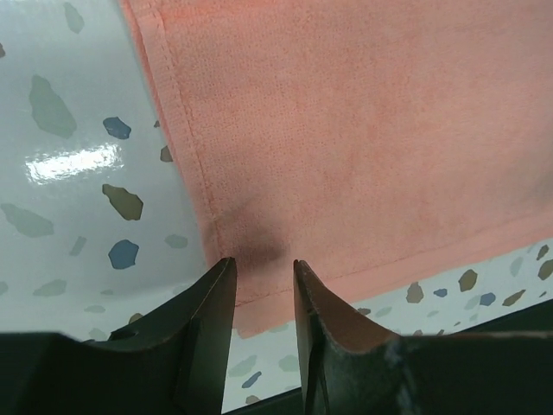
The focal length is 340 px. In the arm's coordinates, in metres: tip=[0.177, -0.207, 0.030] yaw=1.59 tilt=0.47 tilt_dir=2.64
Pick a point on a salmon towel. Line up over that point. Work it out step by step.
Salmon towel: at (361, 138)
Spot straight below the gripper: (255, 245)
Offset right in the image ≈ 0.047 m
Offset up in the image ≈ 0.051 m
Image right, in the arm's axes = (cos(yaw), sin(yaw)) = (cos(1.59), sin(1.59)) = (-0.019, 1.000)
Image up, in the arm's axes = (-sin(yaw), cos(yaw)) = (-1.000, -0.019)
Move = offset right × image right + offset up × image up = 0.047 × (-0.019, 1.000) + 0.051 × (-1.000, -0.019) = (-0.052, 0.046) m
New position = tip + move = (0.177, -0.207) + (-0.052, 0.046) = (0.125, -0.161) m
Length of the move = √((-0.052)² + 0.046²) = 0.069 m
Lined up before the move (within 0.02 m)? 0.069 ≥ 0.02, so no
